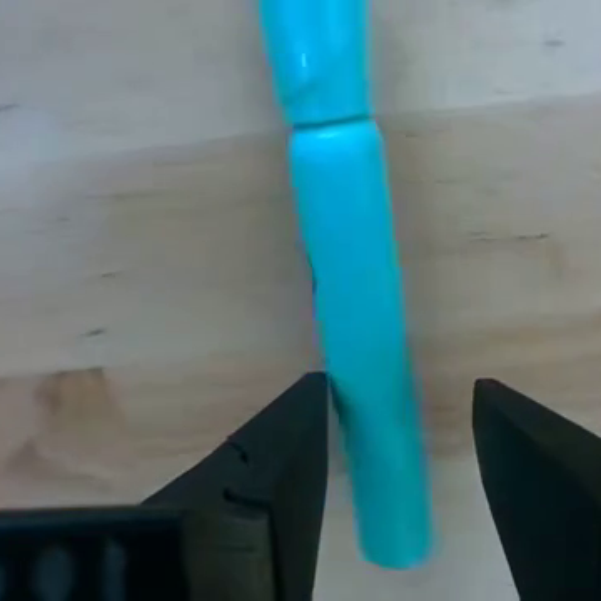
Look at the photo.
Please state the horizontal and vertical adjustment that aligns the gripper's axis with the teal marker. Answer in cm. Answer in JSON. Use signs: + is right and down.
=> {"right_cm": -1.1, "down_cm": -2.7}
